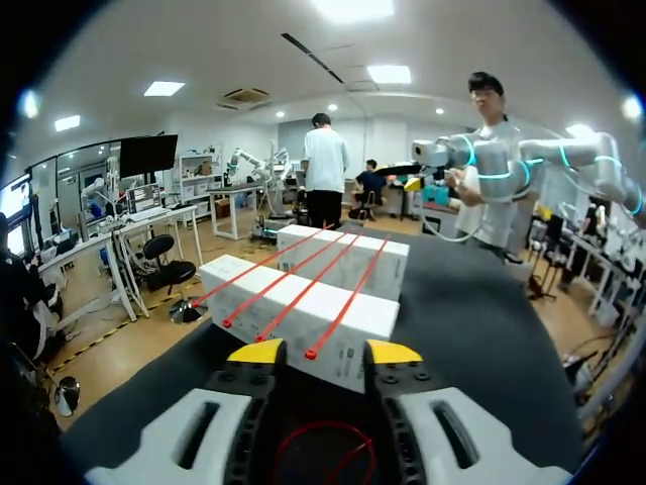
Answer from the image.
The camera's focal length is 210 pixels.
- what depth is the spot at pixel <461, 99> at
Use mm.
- 2542 mm
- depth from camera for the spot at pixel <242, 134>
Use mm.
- 4653 mm
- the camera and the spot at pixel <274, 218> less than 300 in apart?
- yes
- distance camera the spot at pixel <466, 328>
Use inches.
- 12.7 in
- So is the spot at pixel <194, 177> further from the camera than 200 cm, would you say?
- yes
